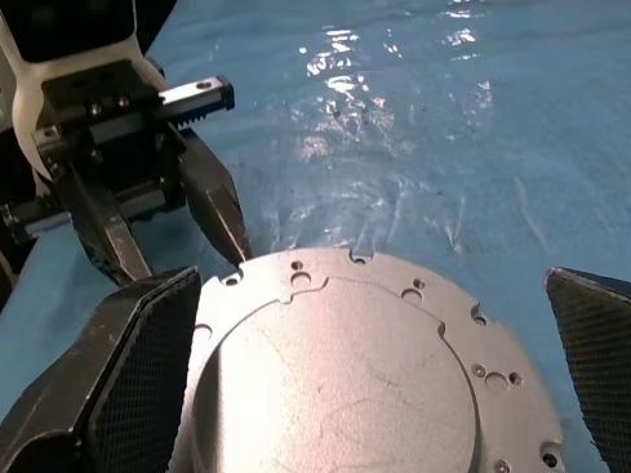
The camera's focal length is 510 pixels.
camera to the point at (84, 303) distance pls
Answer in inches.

Roughly 8.6 inches.

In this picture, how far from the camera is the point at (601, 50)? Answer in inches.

Maybe 12.2 inches.

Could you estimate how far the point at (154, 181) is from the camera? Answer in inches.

It's roughly 8.4 inches from the lens.

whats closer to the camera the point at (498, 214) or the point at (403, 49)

Pretty sure it's the point at (498, 214).

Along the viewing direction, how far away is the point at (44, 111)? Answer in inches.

Its depth is about 7.6 inches.

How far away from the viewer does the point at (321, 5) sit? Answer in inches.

18.9 inches from the camera.

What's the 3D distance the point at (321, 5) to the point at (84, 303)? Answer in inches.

Somewhere around 14.8 inches.

